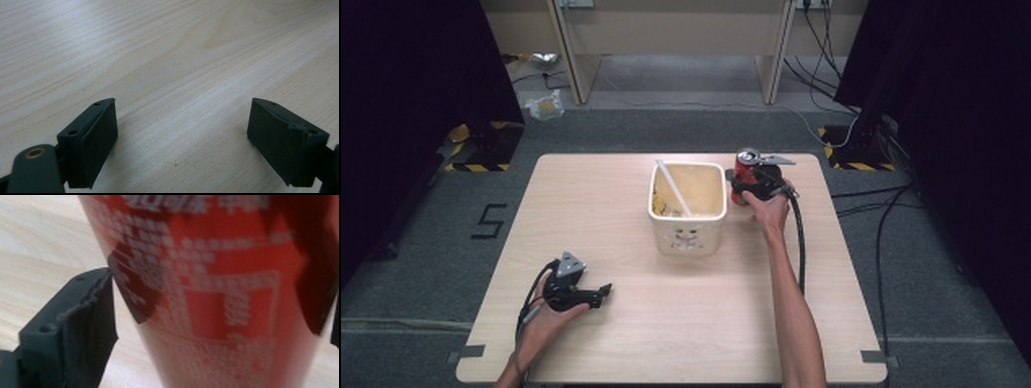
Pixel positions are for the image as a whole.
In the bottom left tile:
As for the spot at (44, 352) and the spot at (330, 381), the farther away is the spot at (330, 381).
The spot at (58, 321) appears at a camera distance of 7.1 cm.
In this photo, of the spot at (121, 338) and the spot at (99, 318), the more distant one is the spot at (121, 338).
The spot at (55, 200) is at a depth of 27.2 cm.
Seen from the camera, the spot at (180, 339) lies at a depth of 6.3 cm.
